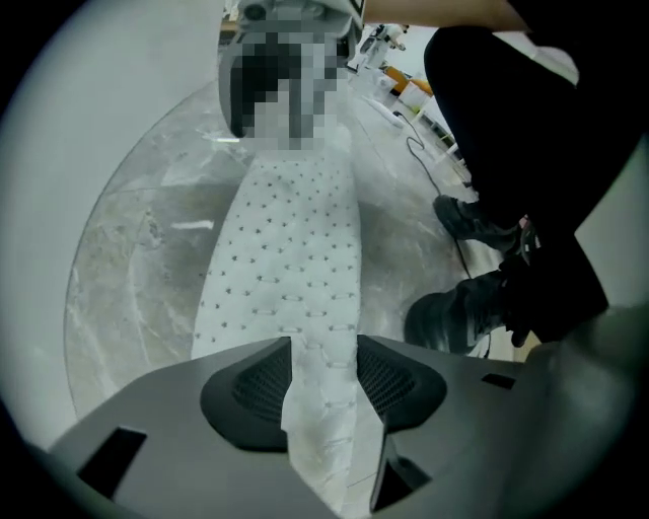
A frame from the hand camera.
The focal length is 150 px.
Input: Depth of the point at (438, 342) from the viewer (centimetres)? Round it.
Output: approximately 14 centimetres
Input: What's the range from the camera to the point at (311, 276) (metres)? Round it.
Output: approximately 0.12 metres
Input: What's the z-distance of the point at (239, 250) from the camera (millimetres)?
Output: approximately 116 millimetres
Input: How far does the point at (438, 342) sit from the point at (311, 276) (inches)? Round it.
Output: approximately 7 inches
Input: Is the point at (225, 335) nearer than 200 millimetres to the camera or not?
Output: yep
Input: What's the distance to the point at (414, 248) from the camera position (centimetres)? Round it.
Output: approximately 26 centimetres
